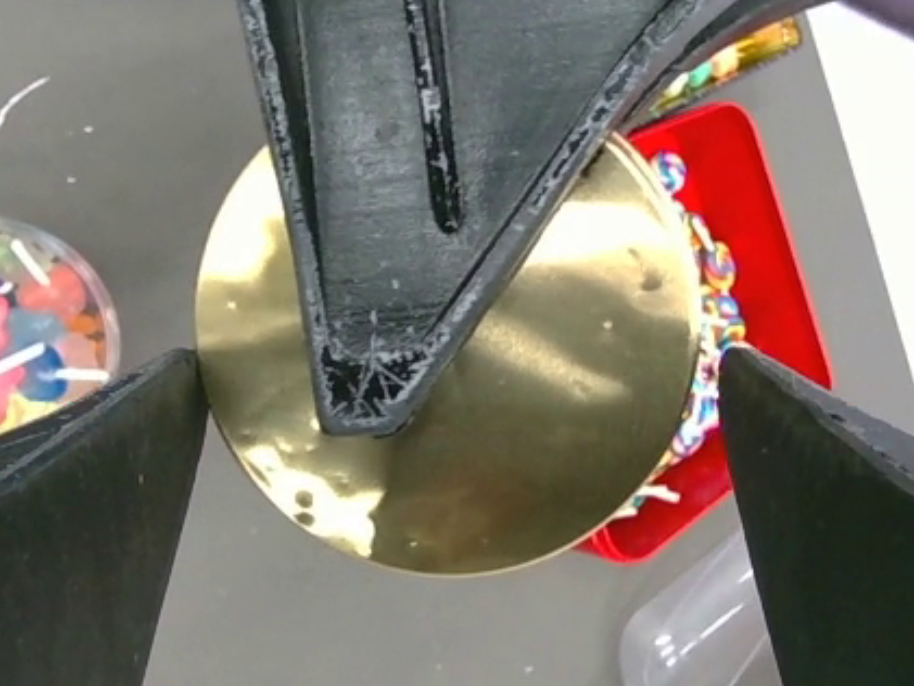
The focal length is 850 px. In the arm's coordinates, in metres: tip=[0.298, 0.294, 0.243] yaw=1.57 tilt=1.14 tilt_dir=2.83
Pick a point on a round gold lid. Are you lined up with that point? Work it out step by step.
Round gold lid: pixel (550, 420)
Spot straight below the gripper: (462, 368)
Error right in the image ≈ 0.003 m
Error up in the image ≈ -0.009 m
Image right, in the arm's axes = (cos(yaw), sin(yaw)) = (cos(1.57), sin(1.57)) = (0.001, 1.000)
Image up, in the arm's axes = (-sin(yaw), cos(yaw)) = (-1.000, 0.001)
Move = error right × image right + error up × image up = 0.003 × (0.001, 1.000) + (-0.009) × (-1.000, 0.001) = (0.009, 0.003) m
New position = tip + move = (0.298, 0.294) + (0.009, 0.003) = (0.307, 0.297) m
Distance to move = √(0.009² + 0.003²) = 0.009 m
Lined up (within 0.02 m)? 0.009 < 0.02, so yes
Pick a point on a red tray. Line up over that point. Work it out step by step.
Red tray: pixel (728, 189)
Spot straight below the gripper: (462, 368)
Error right in the image ≈ 0.299 m
Error up in the image ≈ 0.112 m
Image right, in the arm's axes = (cos(yaw), sin(yaw)) = (cos(1.57), sin(1.57)) = (0.001, 1.000)
Image up, in the arm's axes = (-sin(yaw), cos(yaw)) = (-1.000, 0.001)
Move = error right × image right + error up × image up = 0.299 × (0.001, 1.000) + 0.112 × (-1.000, 0.001) = (-0.112, 0.299) m
New position = tip + move = (0.298, 0.294) + (-0.112, 0.299) = (0.186, 0.593) m
Distance to move = √((-0.112)² + 0.299²) = 0.319 m
Already lined up (within 0.02 m)? 0.319 ≥ 0.02, so no
